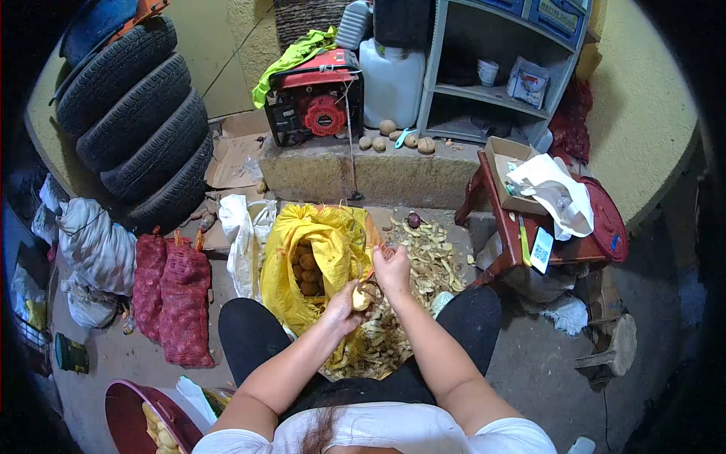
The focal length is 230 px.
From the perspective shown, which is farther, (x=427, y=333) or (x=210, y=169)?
(x=210, y=169)

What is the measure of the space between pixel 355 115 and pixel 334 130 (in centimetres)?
10.0

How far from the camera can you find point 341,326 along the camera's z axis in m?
0.376

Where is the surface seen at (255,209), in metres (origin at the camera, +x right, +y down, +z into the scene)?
(-0.416, -0.083, 0.865)

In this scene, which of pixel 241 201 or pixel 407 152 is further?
pixel 407 152

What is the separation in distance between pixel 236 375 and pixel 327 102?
0.866 meters

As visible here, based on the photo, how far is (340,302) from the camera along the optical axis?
0.389 metres

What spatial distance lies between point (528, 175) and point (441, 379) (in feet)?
2.227

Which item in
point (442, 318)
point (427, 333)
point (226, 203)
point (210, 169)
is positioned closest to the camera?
point (427, 333)

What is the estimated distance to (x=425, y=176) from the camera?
3.060 feet

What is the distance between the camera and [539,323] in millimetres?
779

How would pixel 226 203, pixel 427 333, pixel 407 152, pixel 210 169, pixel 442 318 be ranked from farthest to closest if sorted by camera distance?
1. pixel 210 169
2. pixel 407 152
3. pixel 226 203
4. pixel 442 318
5. pixel 427 333

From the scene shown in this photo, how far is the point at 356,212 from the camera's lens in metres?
0.796

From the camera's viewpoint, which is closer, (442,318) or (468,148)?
(442,318)

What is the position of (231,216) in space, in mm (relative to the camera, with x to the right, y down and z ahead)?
(-448, -51, 725)

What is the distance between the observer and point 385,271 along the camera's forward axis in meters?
0.410

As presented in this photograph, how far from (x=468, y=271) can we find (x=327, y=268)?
730mm

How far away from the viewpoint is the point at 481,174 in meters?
0.808

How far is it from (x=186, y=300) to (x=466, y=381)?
3.332 feet

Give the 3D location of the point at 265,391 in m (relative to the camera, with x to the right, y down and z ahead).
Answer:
(-0.146, 0.250, 0.275)

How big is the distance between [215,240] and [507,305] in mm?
1340

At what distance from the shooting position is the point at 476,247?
101.5 centimetres

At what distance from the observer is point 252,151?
3.773ft
